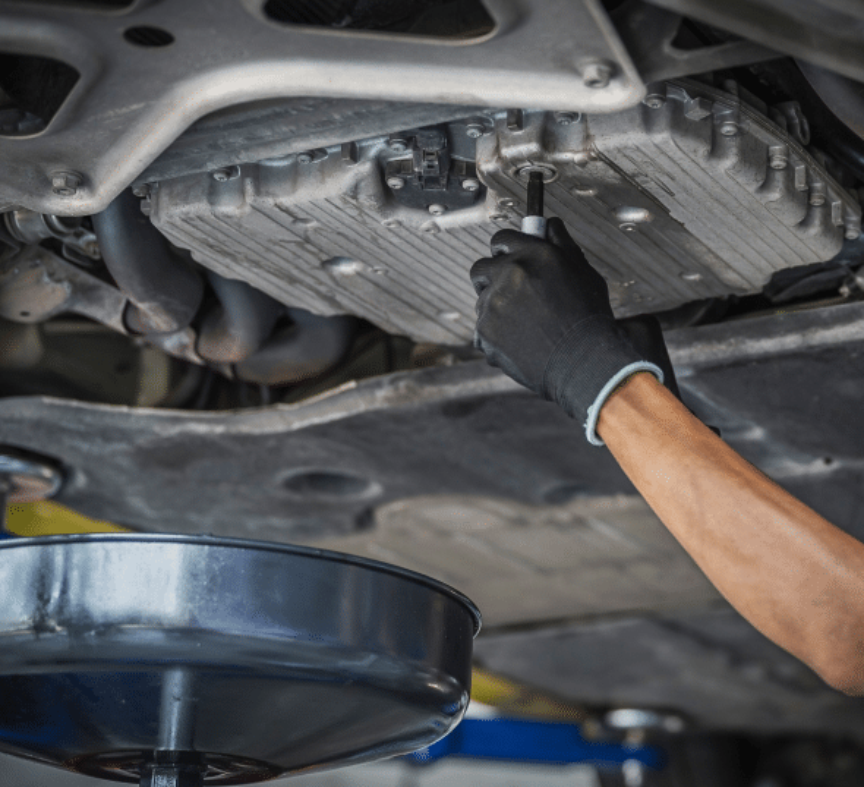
depth at the black work glove seen at x=560, y=324 (feet):
4.3
the glove cuff seen at x=592, y=370 camera range (feet):
4.2
front-most of the point at x=606, y=183, the point at x=172, y=409:
point at x=606, y=183
the point at x=532, y=346 depth (from camera) (feet):
4.3
sensor-to-point at x=618, y=377 distance (feet):
4.2
